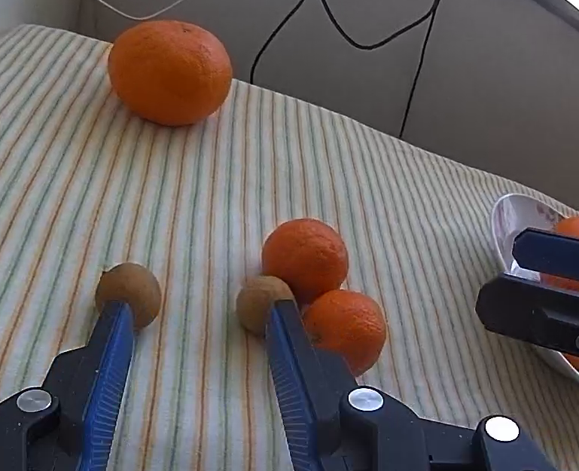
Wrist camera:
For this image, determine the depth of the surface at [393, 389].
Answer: 19.8cm.
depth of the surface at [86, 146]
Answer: 22.1cm.
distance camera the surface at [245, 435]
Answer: 15.4cm.
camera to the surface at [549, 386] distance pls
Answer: 23.9cm.
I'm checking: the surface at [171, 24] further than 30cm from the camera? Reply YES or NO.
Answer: NO.
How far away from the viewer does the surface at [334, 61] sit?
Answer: 50.8cm.
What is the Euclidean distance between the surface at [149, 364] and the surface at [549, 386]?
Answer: 23.0cm.
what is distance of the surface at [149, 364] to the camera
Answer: 15.8cm.
